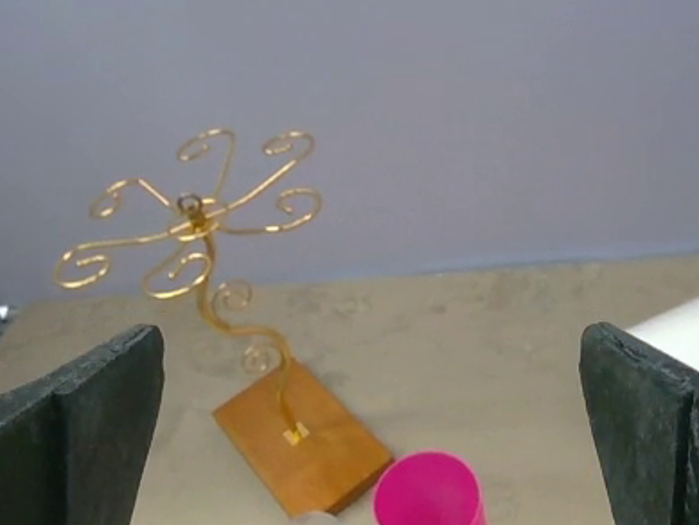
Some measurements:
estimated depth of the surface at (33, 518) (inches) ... 3.8
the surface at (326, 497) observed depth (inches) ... 28.4
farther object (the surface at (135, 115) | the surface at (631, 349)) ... surface at (135, 115)
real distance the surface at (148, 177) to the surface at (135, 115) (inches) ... 3.7
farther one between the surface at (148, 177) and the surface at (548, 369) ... surface at (148, 177)
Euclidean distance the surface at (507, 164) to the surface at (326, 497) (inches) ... 17.8
